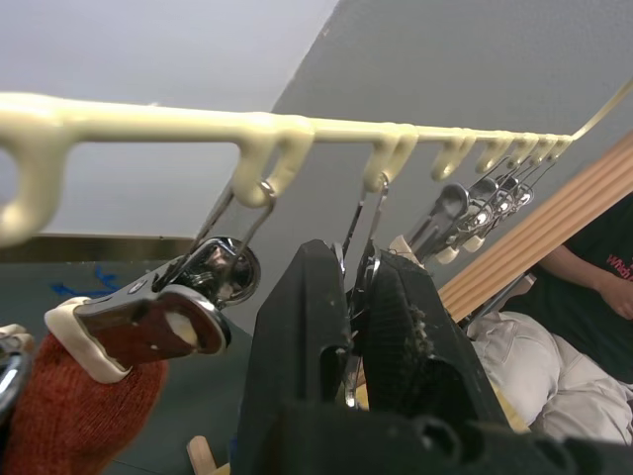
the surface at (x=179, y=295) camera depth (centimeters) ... 8.5
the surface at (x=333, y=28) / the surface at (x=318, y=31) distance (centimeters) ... 5.9
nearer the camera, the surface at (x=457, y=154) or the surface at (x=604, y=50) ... surface at (x=457, y=154)
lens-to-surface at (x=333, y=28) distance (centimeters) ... 80.9
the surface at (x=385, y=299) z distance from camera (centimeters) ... 8.0
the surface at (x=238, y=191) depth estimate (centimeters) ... 6.9
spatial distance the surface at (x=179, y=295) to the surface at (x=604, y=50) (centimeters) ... 55.7
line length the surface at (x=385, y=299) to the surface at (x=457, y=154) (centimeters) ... 5.0
